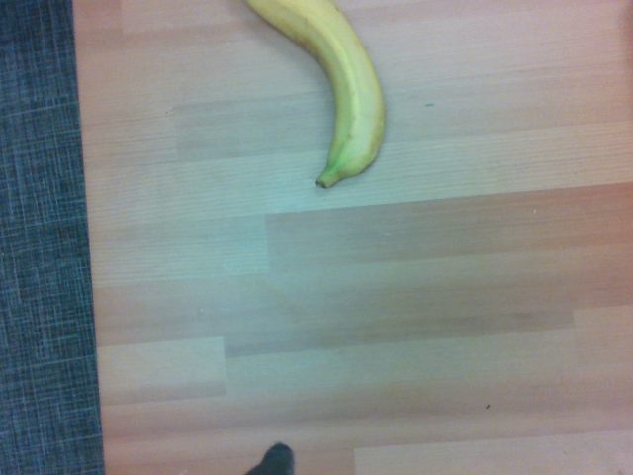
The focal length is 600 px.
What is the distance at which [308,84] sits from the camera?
0.45 m

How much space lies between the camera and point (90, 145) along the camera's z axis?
0.45m

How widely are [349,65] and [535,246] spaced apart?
7.31 inches

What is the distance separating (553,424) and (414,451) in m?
0.10

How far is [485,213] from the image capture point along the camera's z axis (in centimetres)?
43.8

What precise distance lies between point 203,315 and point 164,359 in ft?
0.14

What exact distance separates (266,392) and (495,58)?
29.6 cm

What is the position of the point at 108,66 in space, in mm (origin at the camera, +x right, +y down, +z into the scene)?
(-157, -124, 453)

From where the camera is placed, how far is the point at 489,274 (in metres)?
0.43

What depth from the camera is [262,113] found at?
447mm

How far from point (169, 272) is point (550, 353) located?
28.1cm

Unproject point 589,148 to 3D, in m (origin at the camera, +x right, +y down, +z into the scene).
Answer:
(0.197, -0.060, 0.437)

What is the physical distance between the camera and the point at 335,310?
0.44m

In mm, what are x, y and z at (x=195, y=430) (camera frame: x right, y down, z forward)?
(-89, 144, 437)

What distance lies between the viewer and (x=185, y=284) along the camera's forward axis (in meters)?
0.44

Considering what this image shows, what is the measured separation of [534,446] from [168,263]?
293mm

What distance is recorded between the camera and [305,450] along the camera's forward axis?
0.43m

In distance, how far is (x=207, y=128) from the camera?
44.8 cm
